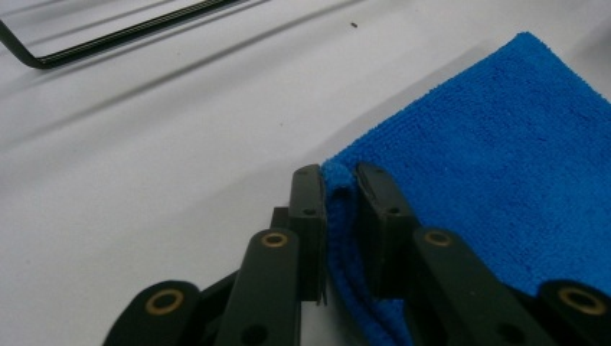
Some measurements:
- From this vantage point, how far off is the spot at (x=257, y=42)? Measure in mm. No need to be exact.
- around 141 mm
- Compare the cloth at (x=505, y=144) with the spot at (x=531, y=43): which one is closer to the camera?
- the cloth at (x=505, y=144)
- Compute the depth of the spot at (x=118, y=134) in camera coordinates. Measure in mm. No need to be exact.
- around 112 mm
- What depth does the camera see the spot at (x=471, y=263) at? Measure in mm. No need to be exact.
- around 60 mm
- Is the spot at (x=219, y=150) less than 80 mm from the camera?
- no
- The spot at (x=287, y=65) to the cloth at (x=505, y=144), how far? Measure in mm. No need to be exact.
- around 94 mm
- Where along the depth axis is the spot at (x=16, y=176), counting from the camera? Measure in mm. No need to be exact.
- around 100 mm
